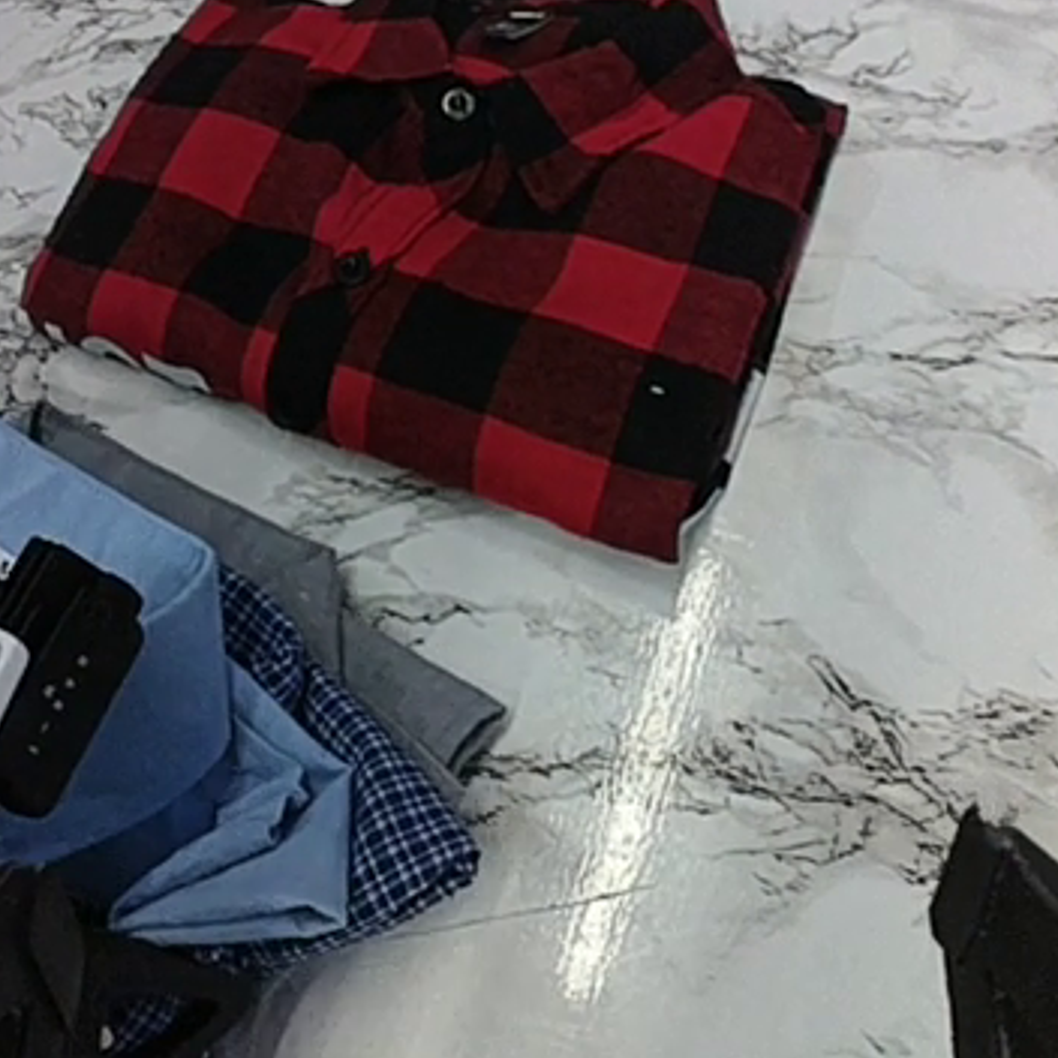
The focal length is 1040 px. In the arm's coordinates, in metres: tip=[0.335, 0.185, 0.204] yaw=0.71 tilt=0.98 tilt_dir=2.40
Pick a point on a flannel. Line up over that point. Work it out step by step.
Flannel: at (473, 220)
Going straight down, the gripper lands at: (602, 937)
Offset right in the image ≈ -0.030 m
Offset up in the image ≈ 0.229 m
Image right, in the arm's axes = (cos(yaw), sin(yaw)) = (cos(0.71), sin(0.71)) = (0.758, 0.652)
Image up, in the arm's axes = (-sin(yaw), cos(yaw)) = (-0.652, 0.758)
Move = offset right · image right + offset up · image up = -0.030 · (0.758, 0.652) + 0.229 · (-0.652, 0.758) = (-0.172, 0.154) m
Target = tip + move = (0.335, 0.185) + (-0.172, 0.154) = (0.163, 0.339) m
Distance to move = √((-0.172)² + 0.154²) = 0.231 m
Lined up to begin with (within 0.02 m)? 0.231 ≥ 0.02, so no
